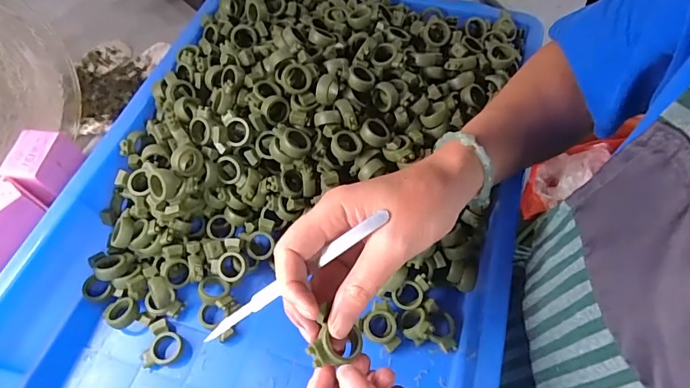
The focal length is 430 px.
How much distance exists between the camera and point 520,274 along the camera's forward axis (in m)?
0.46

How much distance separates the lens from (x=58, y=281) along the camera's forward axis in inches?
14.77

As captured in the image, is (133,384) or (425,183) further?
(133,384)

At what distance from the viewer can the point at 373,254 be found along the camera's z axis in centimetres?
25.6

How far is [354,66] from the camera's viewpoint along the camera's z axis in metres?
0.40

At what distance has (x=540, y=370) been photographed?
0.958ft

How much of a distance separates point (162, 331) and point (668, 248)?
0.36 m

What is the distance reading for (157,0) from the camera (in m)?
0.67

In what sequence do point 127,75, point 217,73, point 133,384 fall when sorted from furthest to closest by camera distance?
point 127,75 → point 217,73 → point 133,384

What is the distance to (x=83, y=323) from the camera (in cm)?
38.4

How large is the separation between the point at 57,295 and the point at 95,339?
50mm

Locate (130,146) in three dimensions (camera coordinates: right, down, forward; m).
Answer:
(-0.198, -0.044, 0.399)

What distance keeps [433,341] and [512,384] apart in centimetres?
6.8

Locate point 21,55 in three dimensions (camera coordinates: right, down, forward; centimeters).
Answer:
(-33.6, -14.4, 44.7)

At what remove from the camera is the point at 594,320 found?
0.791 feet

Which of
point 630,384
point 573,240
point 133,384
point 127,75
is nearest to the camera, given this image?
point 630,384

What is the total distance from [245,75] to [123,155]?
0.14 m

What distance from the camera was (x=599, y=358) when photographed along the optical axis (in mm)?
238

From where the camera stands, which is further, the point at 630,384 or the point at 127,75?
the point at 127,75

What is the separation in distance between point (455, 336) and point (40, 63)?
1.615ft

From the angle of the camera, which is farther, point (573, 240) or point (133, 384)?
point (133, 384)

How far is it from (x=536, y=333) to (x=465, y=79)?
0.24 meters

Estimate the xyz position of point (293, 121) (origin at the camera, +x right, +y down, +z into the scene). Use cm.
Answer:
(-4.6, -6.5, 38.4)
